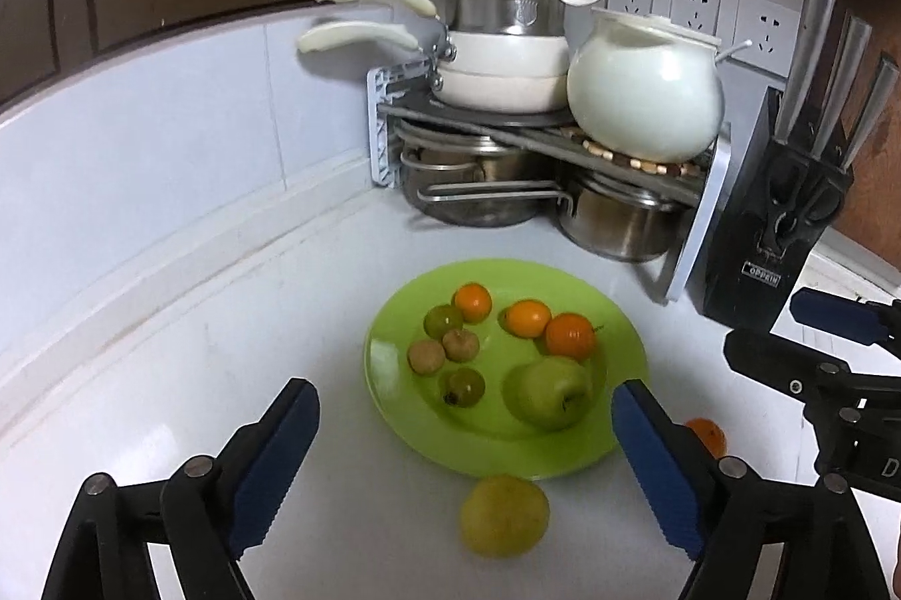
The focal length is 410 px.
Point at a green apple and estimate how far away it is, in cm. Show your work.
Location: (553, 395)
Edge pixels: (540, 427), (568, 357)
Apparent size = √((568 - 540)² + (427 - 357)²) = 75 px
Real size ≈ 5.0 cm
Depth = focal length × real size / apparent size = 410 × 5.0 / 75 = 27.3 cm
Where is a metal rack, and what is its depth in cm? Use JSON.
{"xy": [397, 89], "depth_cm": 47.8}
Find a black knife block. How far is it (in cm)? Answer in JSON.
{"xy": [748, 281], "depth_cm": 32.9}
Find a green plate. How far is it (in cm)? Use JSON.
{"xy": [482, 441], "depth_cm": 25.6}
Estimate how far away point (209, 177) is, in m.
0.36
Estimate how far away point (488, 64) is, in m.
0.38
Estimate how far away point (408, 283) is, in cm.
36.7
